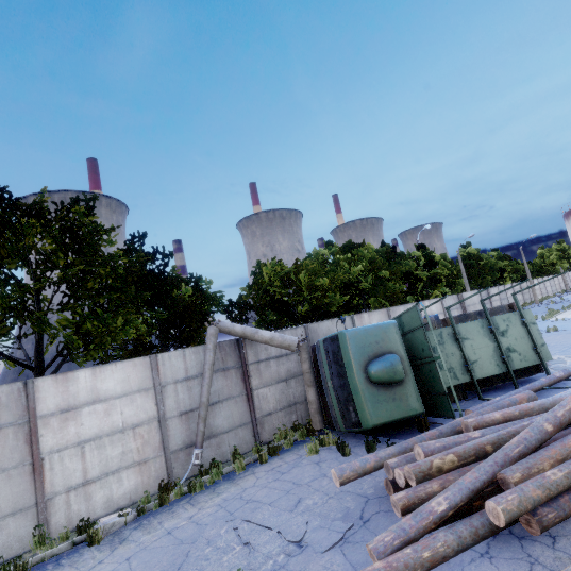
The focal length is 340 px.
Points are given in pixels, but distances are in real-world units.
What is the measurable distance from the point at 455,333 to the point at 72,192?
88.7 meters

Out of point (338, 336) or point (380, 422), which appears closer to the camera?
point (380, 422)

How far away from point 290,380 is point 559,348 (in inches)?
568

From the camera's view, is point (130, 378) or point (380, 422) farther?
point (130, 378)

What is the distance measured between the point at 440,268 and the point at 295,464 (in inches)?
811

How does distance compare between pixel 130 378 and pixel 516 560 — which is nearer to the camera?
pixel 516 560

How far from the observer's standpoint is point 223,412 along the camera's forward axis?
1117 centimetres

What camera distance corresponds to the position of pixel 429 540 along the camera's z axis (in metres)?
4.84

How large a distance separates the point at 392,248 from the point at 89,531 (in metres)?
25.4

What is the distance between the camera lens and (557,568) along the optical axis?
4303mm

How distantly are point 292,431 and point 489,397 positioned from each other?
694 cm

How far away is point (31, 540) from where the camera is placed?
796cm

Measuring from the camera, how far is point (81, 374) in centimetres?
927

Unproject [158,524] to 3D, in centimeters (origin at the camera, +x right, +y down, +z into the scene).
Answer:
(-283, 539, 783)

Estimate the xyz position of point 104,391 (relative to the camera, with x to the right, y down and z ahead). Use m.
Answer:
(-4.89, 2.90, 9.48)

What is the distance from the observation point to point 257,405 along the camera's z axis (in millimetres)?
11822

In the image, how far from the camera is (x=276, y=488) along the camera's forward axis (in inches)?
327

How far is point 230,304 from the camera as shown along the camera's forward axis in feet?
58.6

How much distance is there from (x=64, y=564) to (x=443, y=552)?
287 inches

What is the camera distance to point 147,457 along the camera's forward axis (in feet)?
31.7

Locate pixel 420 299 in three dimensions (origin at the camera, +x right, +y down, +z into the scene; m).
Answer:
(10.29, 1.09, 25.49)

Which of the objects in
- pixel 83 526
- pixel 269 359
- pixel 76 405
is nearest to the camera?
pixel 83 526

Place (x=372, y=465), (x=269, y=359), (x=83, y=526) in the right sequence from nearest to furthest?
(x=372, y=465) → (x=83, y=526) → (x=269, y=359)
